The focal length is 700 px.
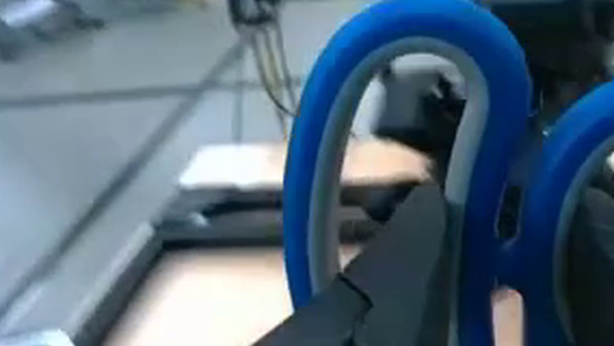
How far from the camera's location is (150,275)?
2.104 ft

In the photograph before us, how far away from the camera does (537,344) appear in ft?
0.319

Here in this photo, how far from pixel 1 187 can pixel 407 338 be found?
295.7 cm

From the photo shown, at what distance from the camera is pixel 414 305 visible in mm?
70

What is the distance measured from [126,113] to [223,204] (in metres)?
2.552

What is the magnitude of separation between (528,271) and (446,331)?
0.015m

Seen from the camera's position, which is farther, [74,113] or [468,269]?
[74,113]

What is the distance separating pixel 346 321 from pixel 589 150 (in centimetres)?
4.2

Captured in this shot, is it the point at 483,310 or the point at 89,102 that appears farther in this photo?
the point at 89,102

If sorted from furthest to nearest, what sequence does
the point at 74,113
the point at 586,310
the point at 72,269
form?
the point at 74,113, the point at 72,269, the point at 586,310

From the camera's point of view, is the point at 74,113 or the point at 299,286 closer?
the point at 299,286

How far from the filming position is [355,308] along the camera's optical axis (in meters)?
0.070

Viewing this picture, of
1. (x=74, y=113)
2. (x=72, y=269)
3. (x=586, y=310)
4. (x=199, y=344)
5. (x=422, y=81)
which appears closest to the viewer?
(x=586, y=310)

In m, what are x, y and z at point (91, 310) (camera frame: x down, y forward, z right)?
(0.103, 0.592, -0.160)

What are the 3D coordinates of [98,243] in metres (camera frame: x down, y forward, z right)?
(0.206, 2.337, -0.619)

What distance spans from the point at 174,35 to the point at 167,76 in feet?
1.797

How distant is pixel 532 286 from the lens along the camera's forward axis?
0.310 feet

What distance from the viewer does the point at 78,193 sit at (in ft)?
8.640

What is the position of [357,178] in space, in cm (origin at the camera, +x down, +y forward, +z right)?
(0.4, 63.1, 4.7)

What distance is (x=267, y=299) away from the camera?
579 millimetres

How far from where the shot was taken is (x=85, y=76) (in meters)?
3.604

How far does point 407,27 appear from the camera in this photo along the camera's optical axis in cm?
9.0
